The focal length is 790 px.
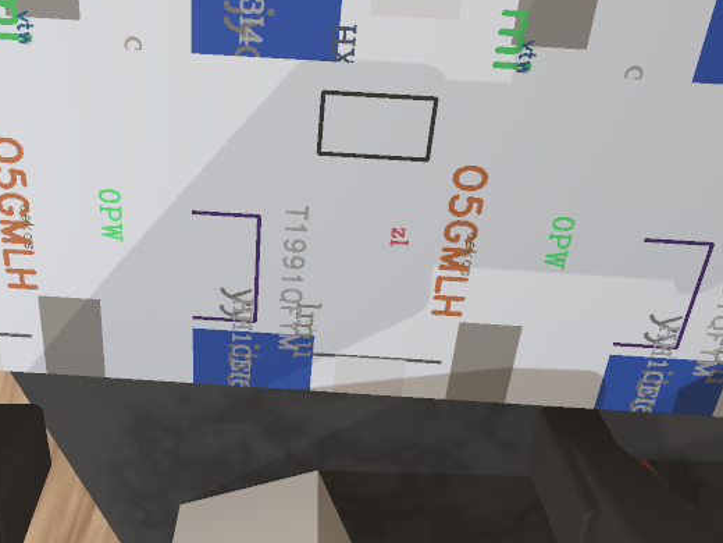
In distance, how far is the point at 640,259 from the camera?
11.5 centimetres

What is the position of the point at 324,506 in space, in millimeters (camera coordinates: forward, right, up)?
(174, -8, -51)

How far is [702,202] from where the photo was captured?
11.1cm

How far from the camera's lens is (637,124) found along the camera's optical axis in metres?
0.10

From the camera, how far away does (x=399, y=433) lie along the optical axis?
173 millimetres

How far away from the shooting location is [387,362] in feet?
0.40

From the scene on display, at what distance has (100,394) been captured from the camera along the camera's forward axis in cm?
16.4

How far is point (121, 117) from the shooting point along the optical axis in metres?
0.10

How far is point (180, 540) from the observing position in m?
0.17

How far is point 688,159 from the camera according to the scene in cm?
10.8
